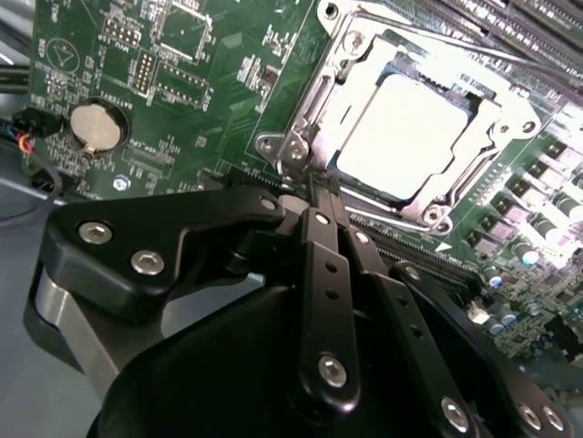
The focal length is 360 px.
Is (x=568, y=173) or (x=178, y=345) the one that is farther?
(x=568, y=173)

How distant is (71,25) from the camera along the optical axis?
5.19 inches

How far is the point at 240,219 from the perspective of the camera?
101 mm

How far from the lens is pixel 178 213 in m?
0.090

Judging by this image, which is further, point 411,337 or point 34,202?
point 34,202

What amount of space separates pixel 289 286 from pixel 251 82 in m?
0.087

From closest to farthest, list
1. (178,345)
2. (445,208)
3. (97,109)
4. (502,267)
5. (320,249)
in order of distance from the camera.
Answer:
1. (178,345)
2. (320,249)
3. (97,109)
4. (445,208)
5. (502,267)

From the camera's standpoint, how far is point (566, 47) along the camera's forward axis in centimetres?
13.1

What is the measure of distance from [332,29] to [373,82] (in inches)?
0.95

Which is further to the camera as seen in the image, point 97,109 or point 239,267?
point 97,109

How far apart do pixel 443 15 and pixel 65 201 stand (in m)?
0.175

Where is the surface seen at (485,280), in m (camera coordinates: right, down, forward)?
(0.103, 0.034, 0.190)

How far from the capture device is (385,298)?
0.092 m

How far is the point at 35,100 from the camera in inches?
5.78

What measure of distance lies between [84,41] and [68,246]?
4.13 inches

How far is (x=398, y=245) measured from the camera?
0.588 ft

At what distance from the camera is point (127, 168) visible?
0.162 metres

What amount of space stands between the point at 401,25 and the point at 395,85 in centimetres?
2.0

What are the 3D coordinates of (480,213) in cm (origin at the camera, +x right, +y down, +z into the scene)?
(9.1, -0.1, 17.1)

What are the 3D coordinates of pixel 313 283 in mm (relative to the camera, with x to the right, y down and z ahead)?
(5, 15, 83)

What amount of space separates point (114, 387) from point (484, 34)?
15.3cm

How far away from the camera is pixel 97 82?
0.467 feet

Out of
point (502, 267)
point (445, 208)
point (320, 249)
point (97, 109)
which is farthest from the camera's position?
point (502, 267)
